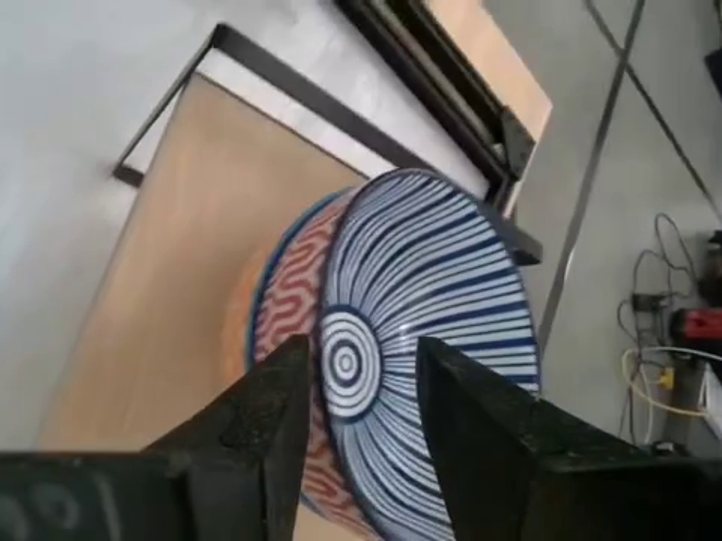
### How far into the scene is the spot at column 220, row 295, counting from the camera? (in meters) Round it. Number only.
0.2

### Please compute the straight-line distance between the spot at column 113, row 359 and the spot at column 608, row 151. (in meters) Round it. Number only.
2.9

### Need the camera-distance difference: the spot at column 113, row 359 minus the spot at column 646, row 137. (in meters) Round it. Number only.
-2.7

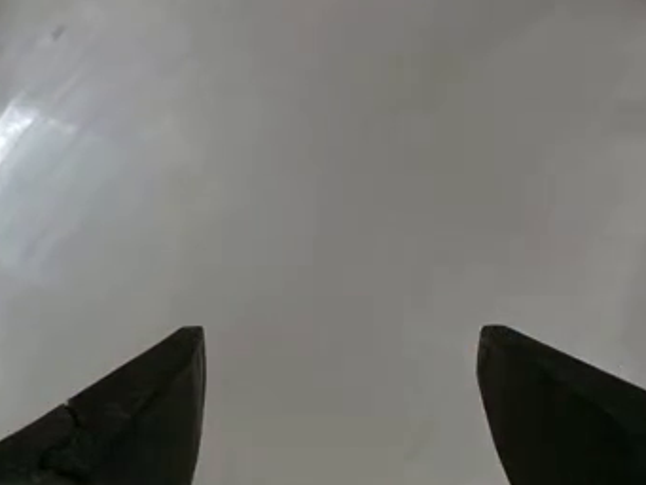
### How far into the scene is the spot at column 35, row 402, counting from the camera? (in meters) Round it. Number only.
0.2

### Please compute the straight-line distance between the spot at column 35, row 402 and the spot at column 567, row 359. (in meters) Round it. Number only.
0.2

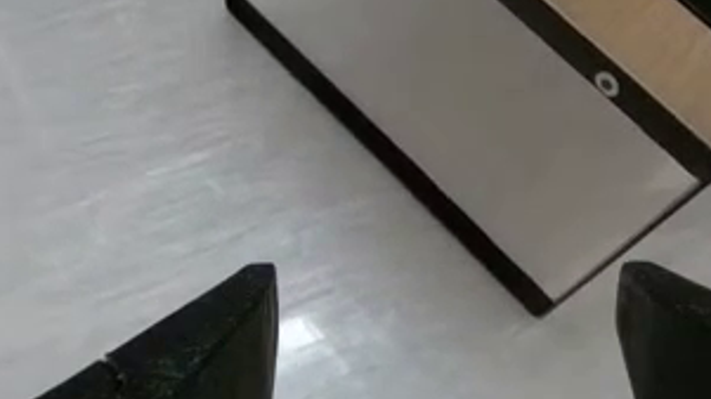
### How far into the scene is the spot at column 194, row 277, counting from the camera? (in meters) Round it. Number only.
0.3

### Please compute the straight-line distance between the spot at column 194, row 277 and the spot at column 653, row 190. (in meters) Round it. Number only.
0.2

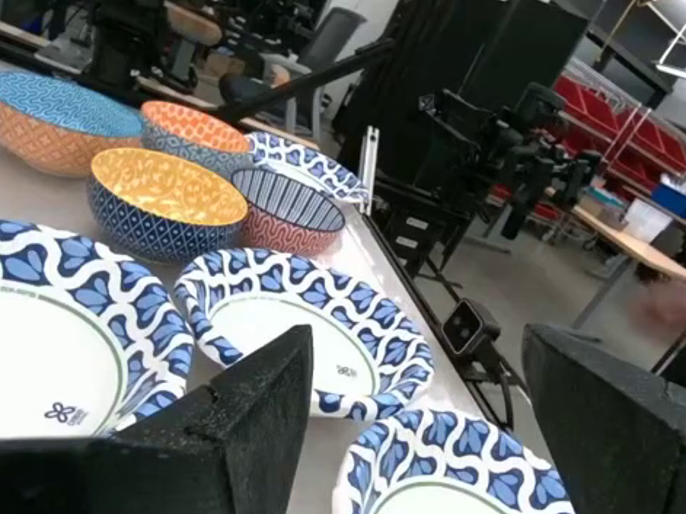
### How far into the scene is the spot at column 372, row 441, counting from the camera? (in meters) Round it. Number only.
0.3

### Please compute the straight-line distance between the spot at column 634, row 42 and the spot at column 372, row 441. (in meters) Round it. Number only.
4.9

